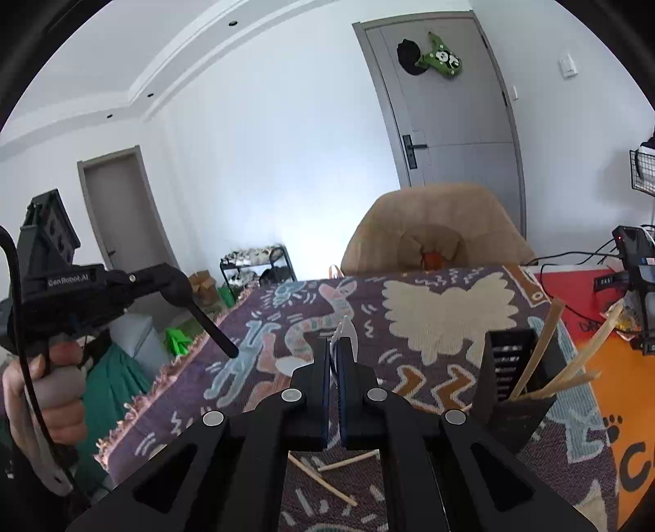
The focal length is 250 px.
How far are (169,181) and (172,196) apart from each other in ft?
0.56

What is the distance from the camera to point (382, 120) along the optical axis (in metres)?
1.37

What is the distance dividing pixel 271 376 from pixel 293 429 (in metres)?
0.33

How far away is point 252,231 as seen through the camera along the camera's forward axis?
2125 mm

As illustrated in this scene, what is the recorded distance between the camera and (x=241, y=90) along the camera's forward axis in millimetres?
1496

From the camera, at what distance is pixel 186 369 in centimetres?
42.2

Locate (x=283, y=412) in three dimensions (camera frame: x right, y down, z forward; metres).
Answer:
(-0.015, 0.041, 0.071)

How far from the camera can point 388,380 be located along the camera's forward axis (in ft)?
1.00

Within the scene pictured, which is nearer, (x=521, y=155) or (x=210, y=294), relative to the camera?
(x=521, y=155)

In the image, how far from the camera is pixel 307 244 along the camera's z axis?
2024mm

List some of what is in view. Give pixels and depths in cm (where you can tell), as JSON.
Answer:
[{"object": "white plastic utensil", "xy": [346, 334], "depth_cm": 13.5}, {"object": "tan chair", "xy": [438, 229], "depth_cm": 65.4}, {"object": "patterned tablecloth", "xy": [442, 311], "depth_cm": 40.1}, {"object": "black utensil holder", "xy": [514, 383]}]

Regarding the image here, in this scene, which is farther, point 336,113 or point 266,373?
point 336,113

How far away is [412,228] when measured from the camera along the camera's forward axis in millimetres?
693

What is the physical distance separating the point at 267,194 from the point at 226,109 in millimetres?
879

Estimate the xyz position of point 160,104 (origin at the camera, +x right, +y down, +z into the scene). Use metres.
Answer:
(-1.787, -1.851, 1.682)

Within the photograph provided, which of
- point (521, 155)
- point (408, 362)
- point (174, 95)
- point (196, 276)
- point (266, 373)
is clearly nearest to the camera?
point (408, 362)

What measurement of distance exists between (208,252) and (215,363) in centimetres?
233.8

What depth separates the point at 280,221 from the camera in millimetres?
1988
